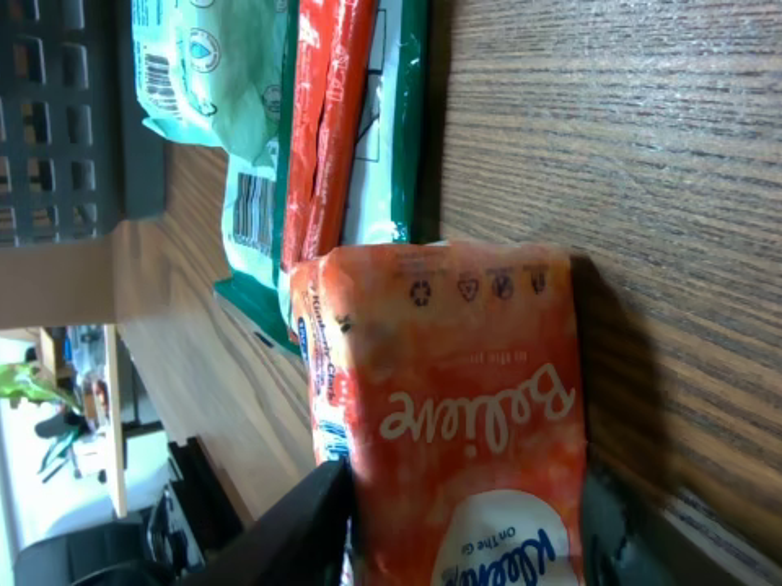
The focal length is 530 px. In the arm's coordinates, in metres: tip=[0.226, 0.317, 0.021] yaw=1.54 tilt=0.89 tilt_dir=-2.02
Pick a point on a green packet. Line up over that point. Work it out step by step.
Green packet: at (206, 41)
Spot straight below the gripper: (462, 485)
Offset right in the image ≈ -0.117 m
Offset up in the image ≈ 0.106 m
Image right, in the arm's axes = (cos(yaw), sin(yaw)) = (cos(1.54), sin(1.54)) = (0.031, 1.000)
Image up, in the arm's axes = (-sin(yaw), cos(yaw)) = (-1.000, 0.031)
Move = offset right × image right + offset up × image up = -0.117 × (0.031, 1.000) + 0.106 × (-1.000, 0.031) = (-0.110, -0.114) m
Goal = tip + move = (0.226, 0.317) + (-0.110, -0.114) = (0.116, 0.203) m
Length of the move = √((-0.110)² + (-0.114)²) = 0.158 m
Lined up already (within 0.02 m)? 0.158 ≥ 0.02, so no
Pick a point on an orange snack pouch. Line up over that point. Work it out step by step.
Orange snack pouch: at (439, 327)
Spot straight below the gripper: (462, 485)
Offset right in the image ≈ -0.002 m
Offset up in the image ≈ 0.029 m
Image right, in the arm's axes = (cos(yaw), sin(yaw)) = (cos(1.54), sin(1.54)) = (0.031, 1.000)
Image up, in the arm's axes = (-sin(yaw), cos(yaw)) = (-1.000, 0.031)
Move = offset right × image right + offset up × image up = -0.002 × (0.031, 1.000) + 0.029 × (-1.000, 0.031) = (-0.029, -0.001) m
Goal = tip + move = (0.226, 0.317) + (-0.029, -0.001) = (0.197, 0.316) m
Length of the move = √((-0.029)² + (-0.001)²) = 0.029 m
Lined up already (within 0.02 m)? 0.029 ≥ 0.02, so no
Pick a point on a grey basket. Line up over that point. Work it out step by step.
Grey basket: at (39, 145)
Spot straight below the gripper: (462, 485)
Offset right in the image ≈ -0.370 m
Offset up in the image ≈ 0.102 m
Image right, in the arm's axes = (cos(yaw), sin(yaw)) = (cos(1.54), sin(1.54)) = (0.031, 1.000)
Image up, in the arm's axes = (-sin(yaw), cos(yaw)) = (-1.000, 0.031)
Move = offset right × image right + offset up × image up = -0.370 × (0.031, 1.000) + 0.102 × (-1.000, 0.031) = (-0.113, -0.367) m
Goal = tip + move = (0.226, 0.317) + (-0.113, -0.367) = (0.113, -0.050) m
Length of the move = √((-0.113)² + (-0.367)²) = 0.384 m
Lined up already (within 0.02 m)? 0.384 ≥ 0.02, so no
